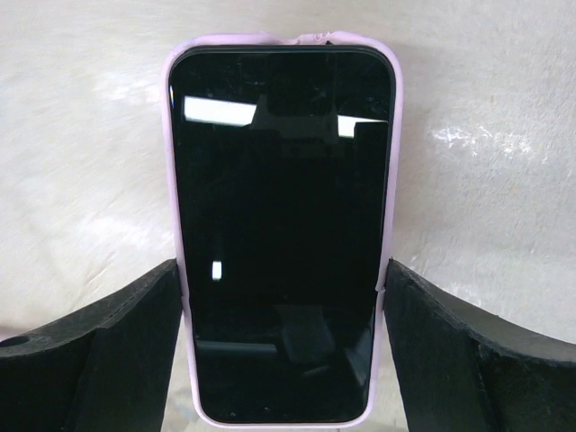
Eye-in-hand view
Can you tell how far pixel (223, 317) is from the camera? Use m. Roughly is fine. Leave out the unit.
0.14
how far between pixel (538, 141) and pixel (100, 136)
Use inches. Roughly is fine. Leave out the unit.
8
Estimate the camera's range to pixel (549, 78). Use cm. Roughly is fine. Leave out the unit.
16
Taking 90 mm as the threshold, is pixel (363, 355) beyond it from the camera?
yep
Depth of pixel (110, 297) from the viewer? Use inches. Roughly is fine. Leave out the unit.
4
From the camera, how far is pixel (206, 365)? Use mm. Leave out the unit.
144
